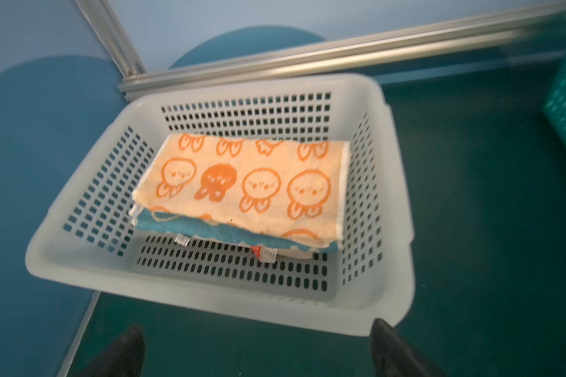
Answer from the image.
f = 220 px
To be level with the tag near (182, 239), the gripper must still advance six inches.
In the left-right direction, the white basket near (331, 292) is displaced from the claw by three inches right.
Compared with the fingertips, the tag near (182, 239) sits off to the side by three inches left.
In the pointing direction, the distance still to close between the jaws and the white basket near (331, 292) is four inches.
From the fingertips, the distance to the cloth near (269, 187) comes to seven inches.
